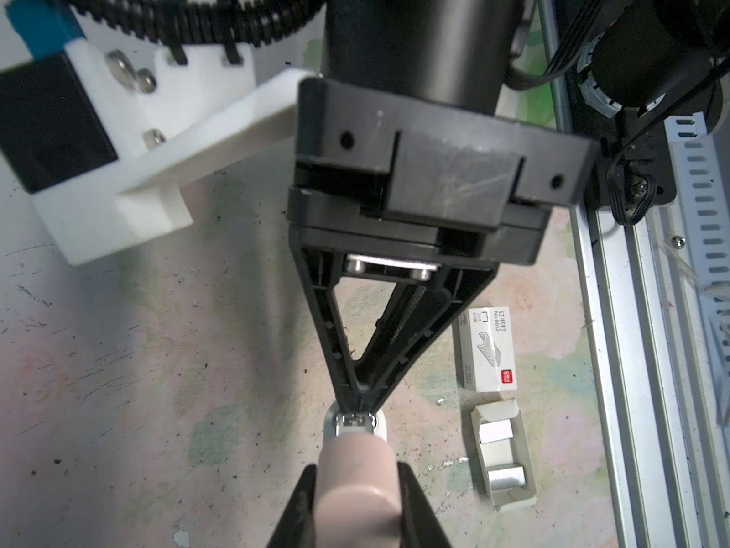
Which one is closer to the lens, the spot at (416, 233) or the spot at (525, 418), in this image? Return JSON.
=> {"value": "spot at (416, 233)"}
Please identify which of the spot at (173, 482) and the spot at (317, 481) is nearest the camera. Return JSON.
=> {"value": "spot at (317, 481)"}
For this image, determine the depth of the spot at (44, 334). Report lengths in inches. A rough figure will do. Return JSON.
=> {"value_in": 8}
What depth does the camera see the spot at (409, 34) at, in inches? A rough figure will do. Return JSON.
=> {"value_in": 3}
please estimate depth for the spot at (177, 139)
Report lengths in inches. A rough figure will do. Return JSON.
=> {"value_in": 3}
